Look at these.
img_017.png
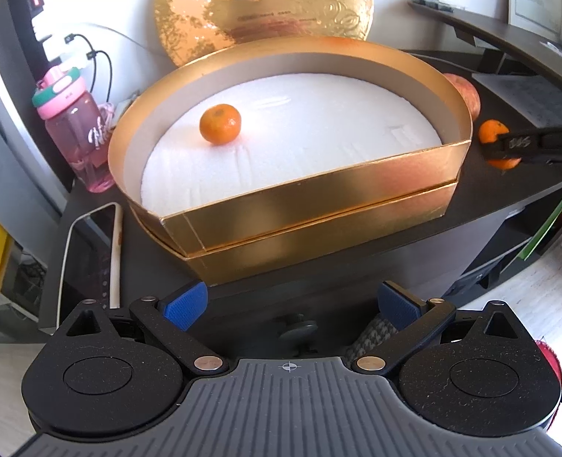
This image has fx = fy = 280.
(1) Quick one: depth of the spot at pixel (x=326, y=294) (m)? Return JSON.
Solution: {"estimate_m": 0.250}
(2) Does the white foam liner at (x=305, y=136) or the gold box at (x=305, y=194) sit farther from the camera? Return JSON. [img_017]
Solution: {"estimate": "white foam liner"}
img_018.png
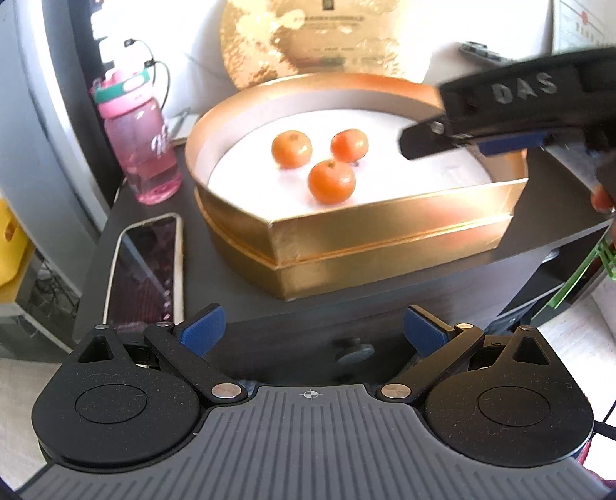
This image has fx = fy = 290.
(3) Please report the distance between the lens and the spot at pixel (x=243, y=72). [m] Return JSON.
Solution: {"estimate_m": 0.402}
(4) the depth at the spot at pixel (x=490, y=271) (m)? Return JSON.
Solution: {"estimate_m": 0.254}
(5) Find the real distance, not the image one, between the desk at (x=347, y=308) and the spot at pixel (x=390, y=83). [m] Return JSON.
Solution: {"estimate_m": 0.339}
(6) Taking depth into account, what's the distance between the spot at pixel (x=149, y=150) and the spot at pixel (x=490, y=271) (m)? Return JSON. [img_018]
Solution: {"estimate_m": 0.394}
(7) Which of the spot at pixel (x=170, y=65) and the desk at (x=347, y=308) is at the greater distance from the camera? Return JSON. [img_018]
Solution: {"estimate": "spot at pixel (x=170, y=65)"}
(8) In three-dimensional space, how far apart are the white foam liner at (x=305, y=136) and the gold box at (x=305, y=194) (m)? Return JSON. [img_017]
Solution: {"estimate_m": 0.151}
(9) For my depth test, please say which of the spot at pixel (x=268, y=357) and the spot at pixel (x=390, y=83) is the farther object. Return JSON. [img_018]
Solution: {"estimate": "spot at pixel (x=390, y=83)"}
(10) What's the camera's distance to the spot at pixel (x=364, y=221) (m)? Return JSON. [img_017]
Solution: {"estimate_m": 0.192}
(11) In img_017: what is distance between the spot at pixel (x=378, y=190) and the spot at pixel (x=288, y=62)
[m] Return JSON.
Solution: {"estimate_m": 0.289}
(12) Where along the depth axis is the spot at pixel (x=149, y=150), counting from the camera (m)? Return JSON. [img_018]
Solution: {"estimate_m": 0.280}
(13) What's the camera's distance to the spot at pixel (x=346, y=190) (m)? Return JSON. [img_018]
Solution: {"estimate_m": 0.262}
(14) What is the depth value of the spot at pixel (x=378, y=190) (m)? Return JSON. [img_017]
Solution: {"estimate_m": 0.172}
